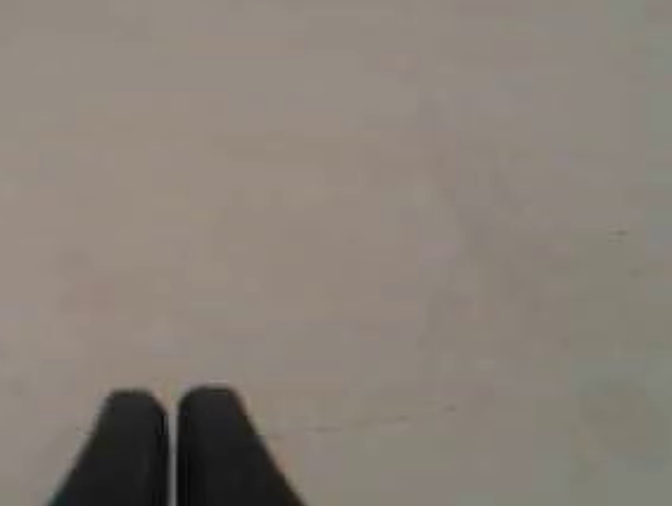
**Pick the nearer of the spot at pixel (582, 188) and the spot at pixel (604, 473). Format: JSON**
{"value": "spot at pixel (604, 473)"}

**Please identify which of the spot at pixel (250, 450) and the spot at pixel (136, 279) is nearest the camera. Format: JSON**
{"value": "spot at pixel (250, 450)"}

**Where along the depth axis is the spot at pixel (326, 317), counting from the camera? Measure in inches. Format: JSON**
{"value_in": 15.6}

